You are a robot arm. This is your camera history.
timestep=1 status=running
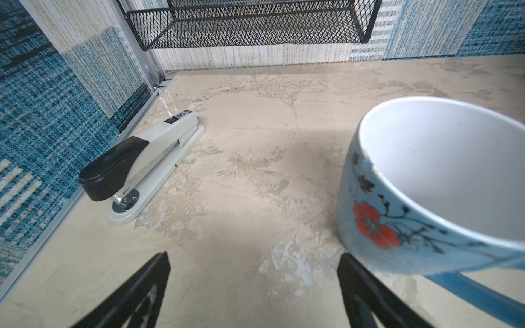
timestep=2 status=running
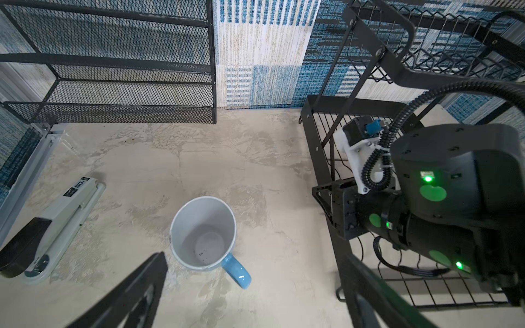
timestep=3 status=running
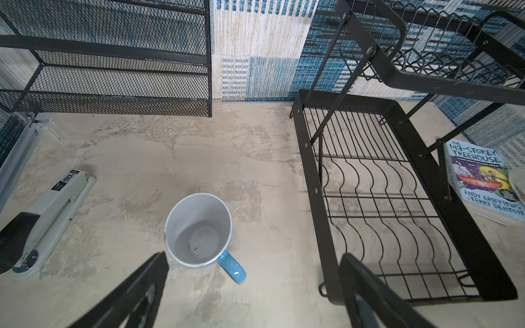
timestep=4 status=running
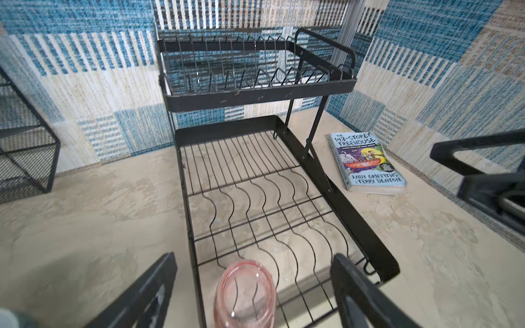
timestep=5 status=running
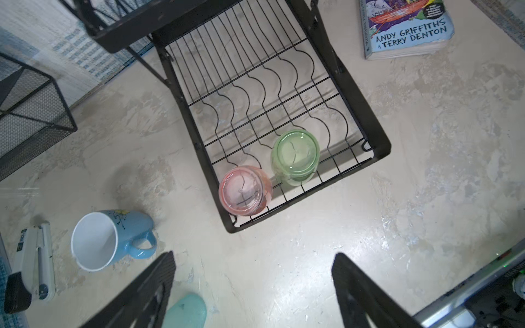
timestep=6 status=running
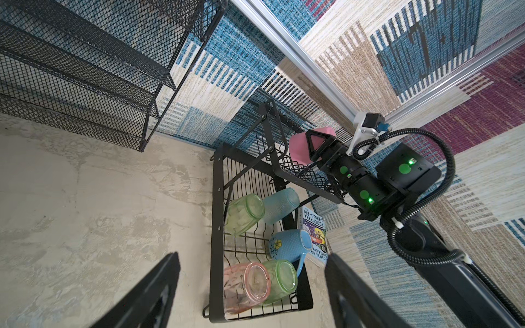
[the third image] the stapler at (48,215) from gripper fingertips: 34.1 centimeters
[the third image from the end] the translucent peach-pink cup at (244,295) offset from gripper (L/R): left: 1.0 centimeters
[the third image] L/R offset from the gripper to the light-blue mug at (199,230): left: 9.3 centimeters
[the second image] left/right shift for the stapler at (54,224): left: 29.1 centimeters
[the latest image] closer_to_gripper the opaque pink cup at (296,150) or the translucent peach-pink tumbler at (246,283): the translucent peach-pink tumbler
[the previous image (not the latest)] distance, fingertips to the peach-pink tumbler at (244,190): 15.9 centimeters
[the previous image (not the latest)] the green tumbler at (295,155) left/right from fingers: right: 5.7 centimeters
